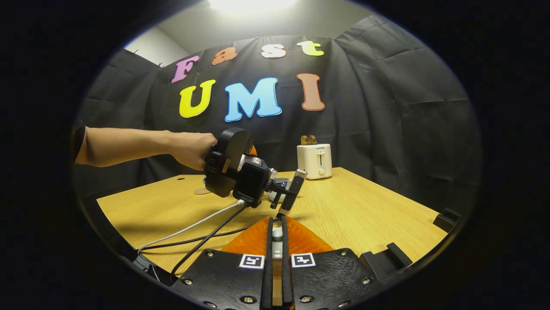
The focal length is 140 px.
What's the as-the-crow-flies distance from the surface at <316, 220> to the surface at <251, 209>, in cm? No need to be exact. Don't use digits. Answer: seventeen centimetres
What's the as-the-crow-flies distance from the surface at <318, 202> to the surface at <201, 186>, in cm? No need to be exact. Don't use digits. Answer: fifty-two centimetres
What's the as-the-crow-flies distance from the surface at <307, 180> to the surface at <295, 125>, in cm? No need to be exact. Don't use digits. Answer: thirty-nine centimetres
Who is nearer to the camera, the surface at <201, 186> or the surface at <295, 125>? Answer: the surface at <201, 186>
